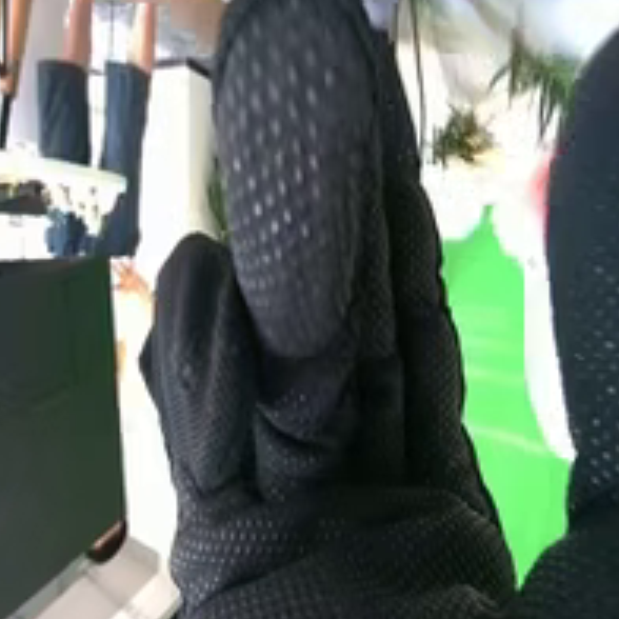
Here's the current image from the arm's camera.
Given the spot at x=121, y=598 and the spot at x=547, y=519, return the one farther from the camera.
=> The spot at x=121, y=598
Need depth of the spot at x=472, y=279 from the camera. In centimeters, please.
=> Approx. 110.2cm
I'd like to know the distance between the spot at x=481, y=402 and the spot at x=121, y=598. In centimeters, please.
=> Approx. 189.5cm
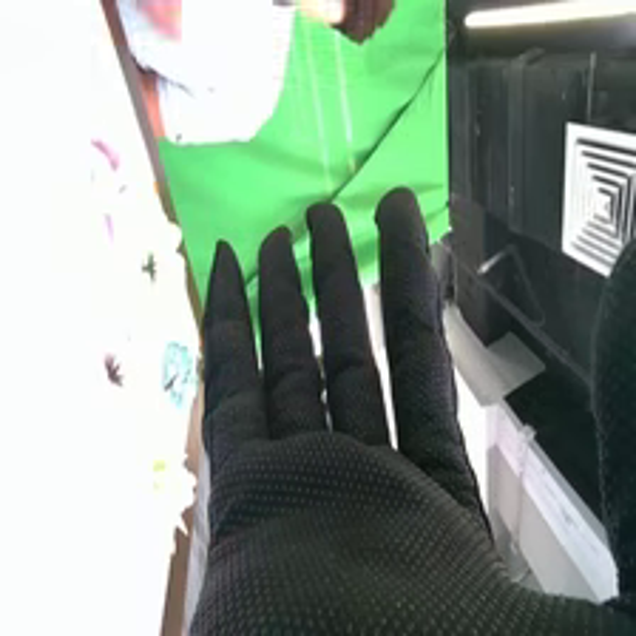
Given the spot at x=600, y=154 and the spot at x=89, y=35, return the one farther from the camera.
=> The spot at x=600, y=154
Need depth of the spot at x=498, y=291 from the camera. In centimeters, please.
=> Approx. 218.1cm
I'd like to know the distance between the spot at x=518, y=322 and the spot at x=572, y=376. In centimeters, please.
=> Approx. 38.8cm
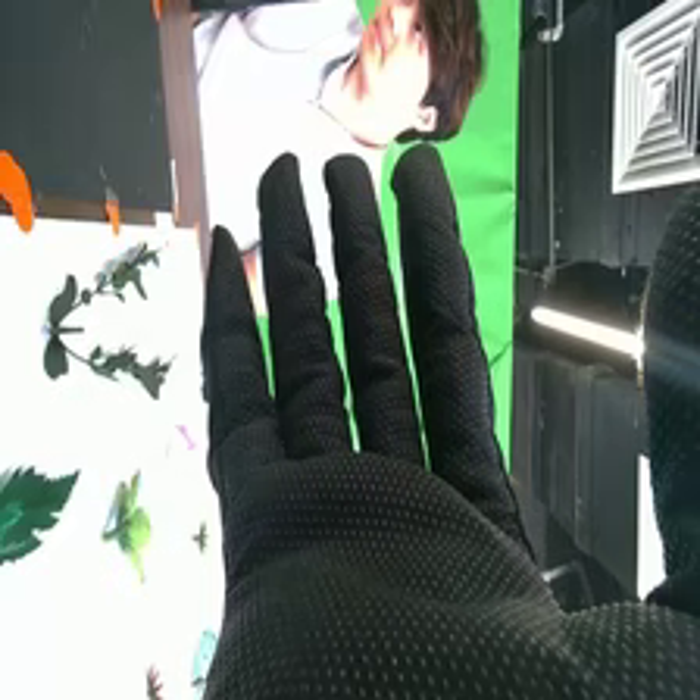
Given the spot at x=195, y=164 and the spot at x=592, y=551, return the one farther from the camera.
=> The spot at x=592, y=551
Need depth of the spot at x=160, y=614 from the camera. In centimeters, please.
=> Approx. 27.0cm
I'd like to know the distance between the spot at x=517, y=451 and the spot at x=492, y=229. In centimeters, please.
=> Approx. 130.1cm
